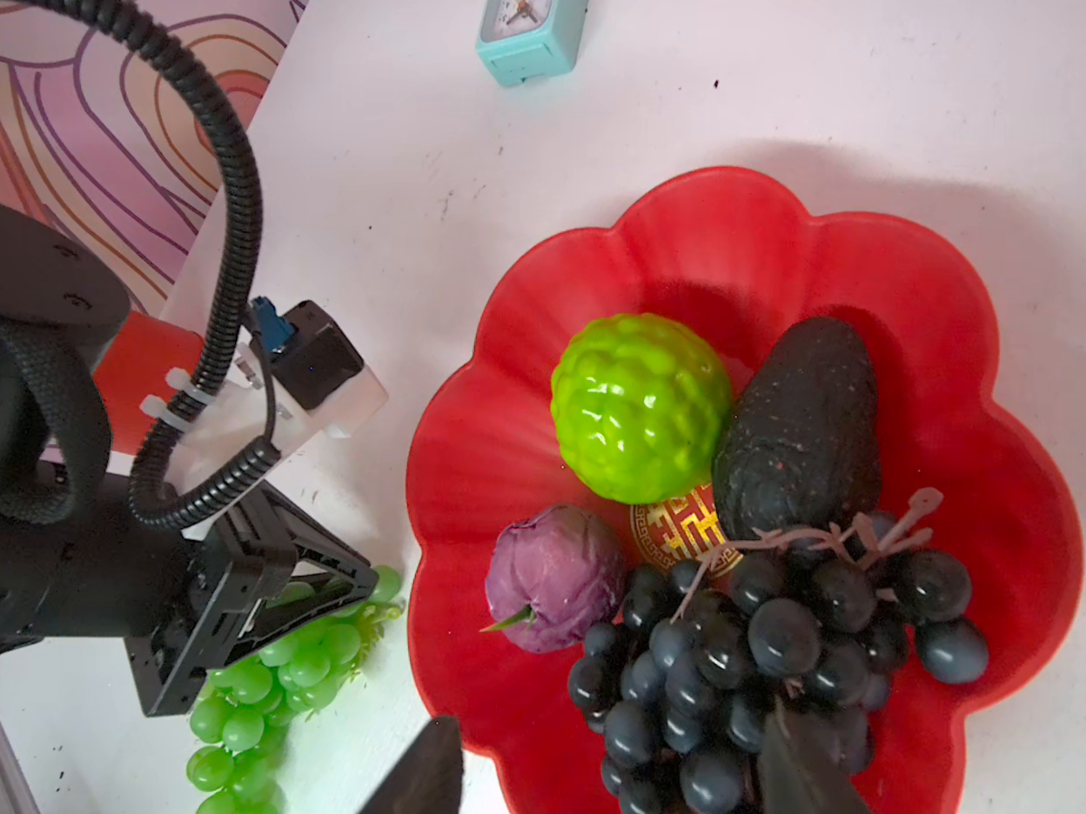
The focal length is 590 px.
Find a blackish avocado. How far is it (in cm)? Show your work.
Position in the image: (797, 467)
Edge pixels: (727, 431), (874, 423)
Apparent span = sqrt((874 - 727)^2 + (431 - 423)^2) = 147 px
True span: about 5.3 cm
Depth = focal length * true span / apparent span = 590 * 5.3 / 147 = 21.3 cm
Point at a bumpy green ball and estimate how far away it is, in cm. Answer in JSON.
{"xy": [640, 383], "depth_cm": 22.8}
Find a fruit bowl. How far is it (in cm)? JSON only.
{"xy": [716, 256], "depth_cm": 26.7}
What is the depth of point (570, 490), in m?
0.301
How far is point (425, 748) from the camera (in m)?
0.084
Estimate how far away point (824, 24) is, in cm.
31.1
